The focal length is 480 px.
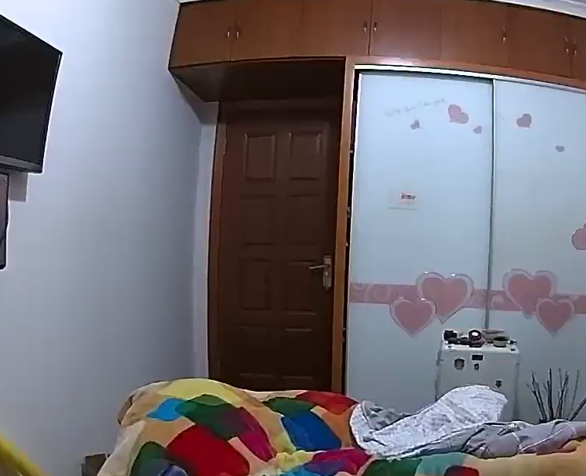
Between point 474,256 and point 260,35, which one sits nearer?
point 474,256

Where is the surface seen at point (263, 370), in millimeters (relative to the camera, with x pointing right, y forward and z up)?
(-204, 3022, -849)

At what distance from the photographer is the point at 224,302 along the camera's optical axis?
309.5 centimetres

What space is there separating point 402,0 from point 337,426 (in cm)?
218.3

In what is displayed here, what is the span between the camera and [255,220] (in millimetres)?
3084

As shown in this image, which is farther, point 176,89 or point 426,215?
point 176,89

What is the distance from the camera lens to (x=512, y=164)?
2207mm

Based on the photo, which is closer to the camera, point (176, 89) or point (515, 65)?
point (515, 65)

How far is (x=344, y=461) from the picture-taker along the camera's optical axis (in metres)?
0.98

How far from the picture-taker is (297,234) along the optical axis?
3.02 m

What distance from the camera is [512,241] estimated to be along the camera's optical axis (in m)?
2.19

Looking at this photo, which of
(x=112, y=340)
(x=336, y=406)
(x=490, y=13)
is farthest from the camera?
(x=490, y=13)

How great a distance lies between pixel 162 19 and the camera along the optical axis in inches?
93.87

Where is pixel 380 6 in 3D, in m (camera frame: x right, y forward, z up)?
(0.405, 2.349, 1.275)

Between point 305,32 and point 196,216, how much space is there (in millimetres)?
1366

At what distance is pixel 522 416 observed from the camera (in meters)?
2.05

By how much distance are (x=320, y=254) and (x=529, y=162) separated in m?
1.38

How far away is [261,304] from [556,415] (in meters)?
1.90

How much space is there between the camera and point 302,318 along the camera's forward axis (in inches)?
117.50

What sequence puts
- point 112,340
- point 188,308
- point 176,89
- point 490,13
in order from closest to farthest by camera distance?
point 112,340 → point 490,13 → point 176,89 → point 188,308

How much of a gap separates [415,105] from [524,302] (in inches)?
45.05

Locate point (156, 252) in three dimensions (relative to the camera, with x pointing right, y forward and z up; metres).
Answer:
(-0.758, 2.582, -0.059)

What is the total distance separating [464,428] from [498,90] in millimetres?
1852
